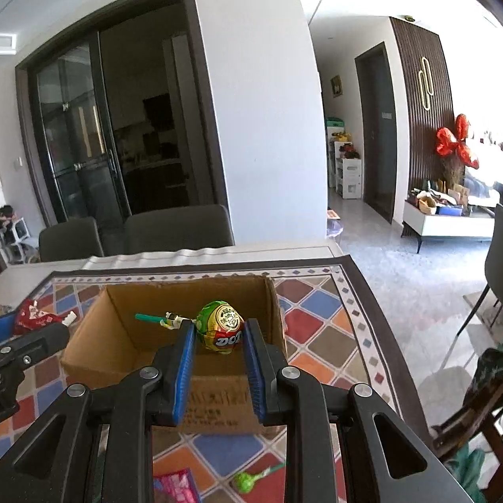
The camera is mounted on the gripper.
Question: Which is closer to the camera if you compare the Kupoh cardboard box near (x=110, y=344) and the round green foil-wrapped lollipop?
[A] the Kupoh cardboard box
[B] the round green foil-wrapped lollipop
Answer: [B]

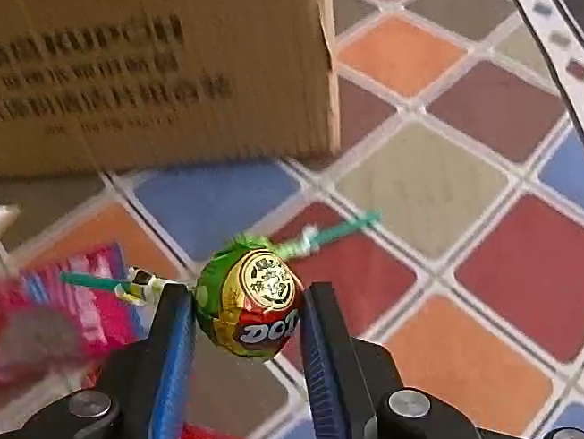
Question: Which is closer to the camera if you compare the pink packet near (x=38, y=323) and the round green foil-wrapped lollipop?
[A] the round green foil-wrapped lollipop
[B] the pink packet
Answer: [A]

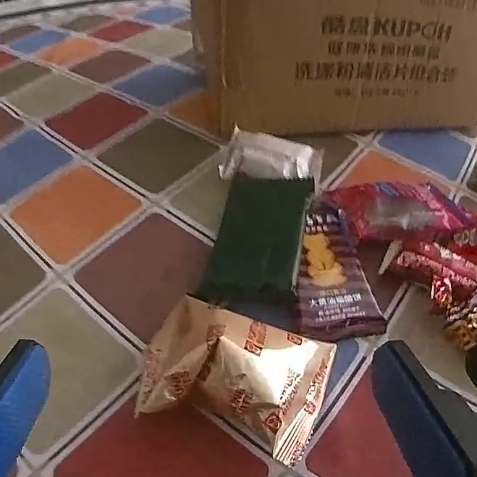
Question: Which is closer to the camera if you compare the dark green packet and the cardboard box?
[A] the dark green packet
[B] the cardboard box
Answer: [A]

